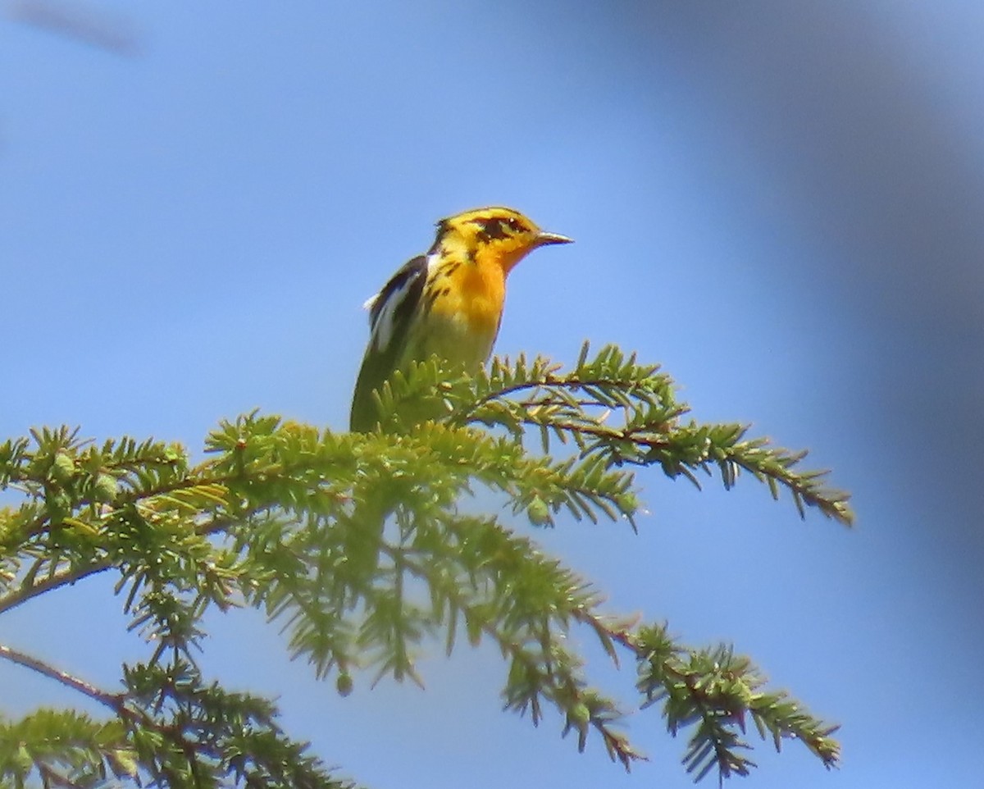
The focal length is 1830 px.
Depth of the blackburnian warbler at pixel (444, 299) from the viewer? I'd say 45.5 centimeters.
